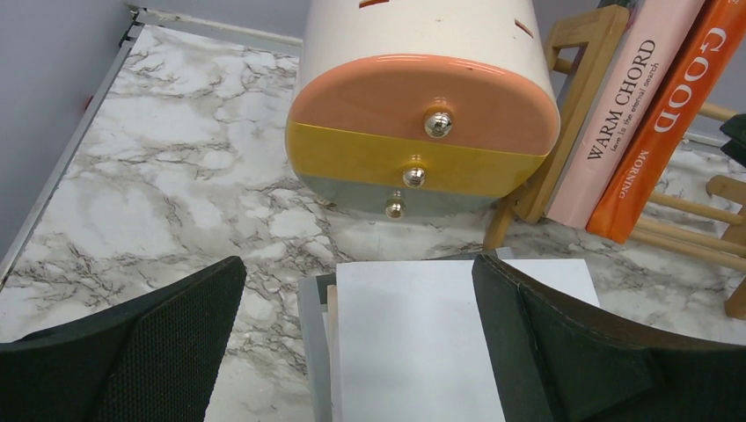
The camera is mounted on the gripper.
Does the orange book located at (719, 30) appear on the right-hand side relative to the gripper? Yep.
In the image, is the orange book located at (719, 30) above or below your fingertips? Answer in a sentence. The orange book located at (719, 30) appears above the fingertips in the image.
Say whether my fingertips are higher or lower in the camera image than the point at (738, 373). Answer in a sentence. The fingertips are higher in the camera image.
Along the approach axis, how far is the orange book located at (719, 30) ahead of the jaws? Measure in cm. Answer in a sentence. For the fingertips to be even with the orange book located at (719, 30), the arm must advance 19.5 centimetres.
